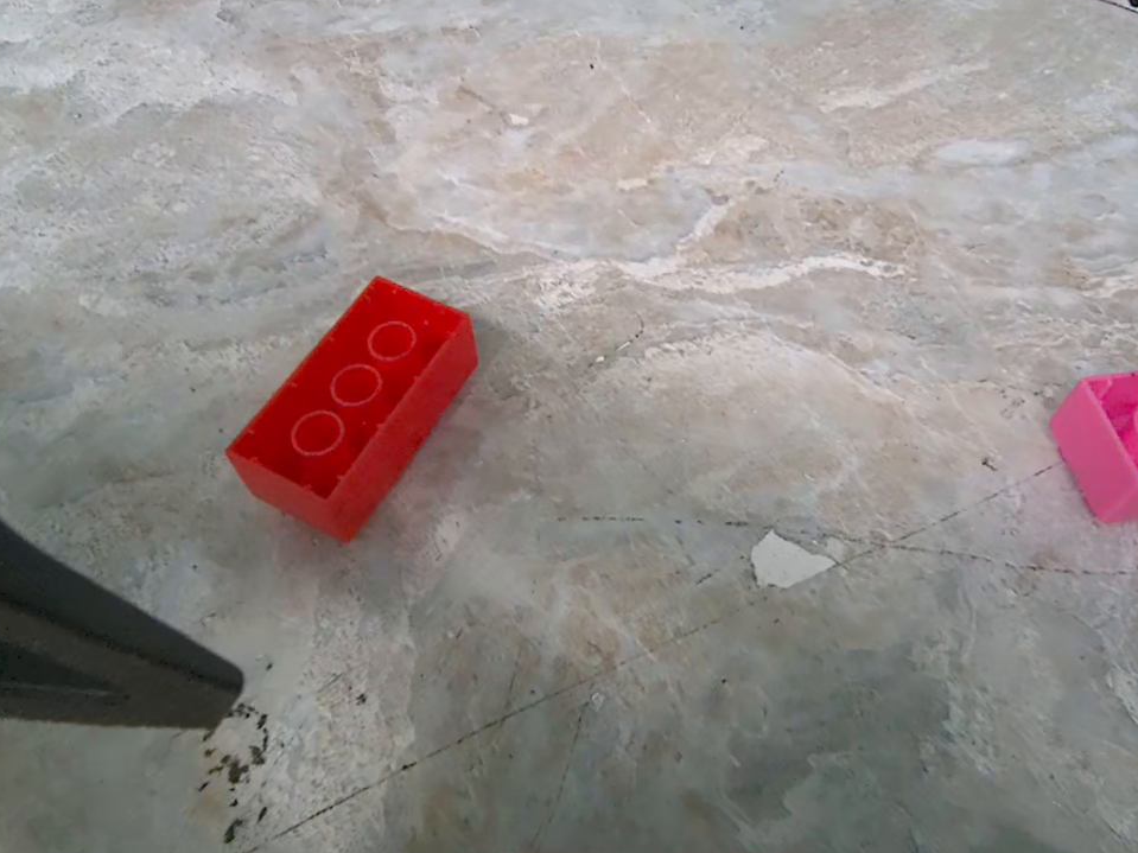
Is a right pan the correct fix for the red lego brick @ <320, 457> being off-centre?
No.

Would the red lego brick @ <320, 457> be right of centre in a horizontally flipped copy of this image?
Yes.

